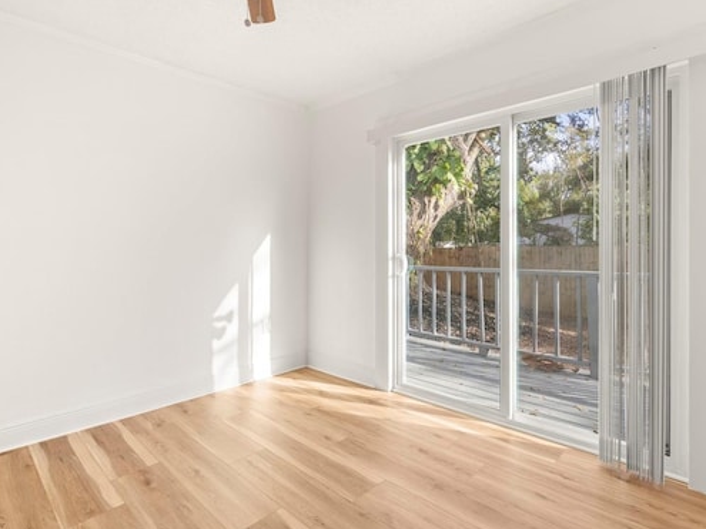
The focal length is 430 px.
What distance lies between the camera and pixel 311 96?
368cm

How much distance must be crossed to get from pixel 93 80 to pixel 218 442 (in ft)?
7.74

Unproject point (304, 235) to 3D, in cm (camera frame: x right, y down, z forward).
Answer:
(-45, -27, 399)

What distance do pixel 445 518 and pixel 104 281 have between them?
242 centimetres

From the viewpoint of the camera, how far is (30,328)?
254 centimetres

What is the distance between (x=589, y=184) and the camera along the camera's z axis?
2386 millimetres

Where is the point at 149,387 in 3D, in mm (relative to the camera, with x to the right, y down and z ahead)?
(-1407, 846, 3032)

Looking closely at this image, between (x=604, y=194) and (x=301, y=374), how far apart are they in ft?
9.01

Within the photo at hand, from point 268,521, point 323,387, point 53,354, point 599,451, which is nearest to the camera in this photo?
point 268,521

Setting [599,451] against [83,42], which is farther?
[83,42]

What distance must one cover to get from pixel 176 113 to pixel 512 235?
2487 mm

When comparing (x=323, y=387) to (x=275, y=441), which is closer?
(x=275, y=441)

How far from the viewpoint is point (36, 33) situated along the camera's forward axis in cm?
251

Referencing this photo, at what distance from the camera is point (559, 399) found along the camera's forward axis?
9.59ft

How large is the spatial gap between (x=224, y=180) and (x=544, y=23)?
2.43 meters

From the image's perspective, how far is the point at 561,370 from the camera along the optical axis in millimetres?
3011

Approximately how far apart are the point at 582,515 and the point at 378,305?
1898 mm

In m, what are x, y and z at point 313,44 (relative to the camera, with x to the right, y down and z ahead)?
(-0.25, -1.42, 2.76)

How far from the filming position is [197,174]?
3.25 m

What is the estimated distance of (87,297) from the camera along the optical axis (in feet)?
9.01

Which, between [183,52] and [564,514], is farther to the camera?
[183,52]

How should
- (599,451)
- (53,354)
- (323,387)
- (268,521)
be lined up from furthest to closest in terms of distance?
(323,387) → (53,354) → (599,451) → (268,521)

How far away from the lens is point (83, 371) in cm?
274
